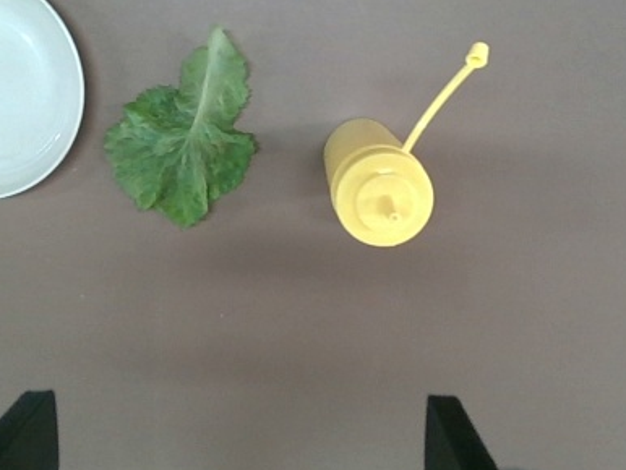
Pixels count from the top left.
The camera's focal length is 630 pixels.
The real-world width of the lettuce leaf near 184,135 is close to 14.2 cm.
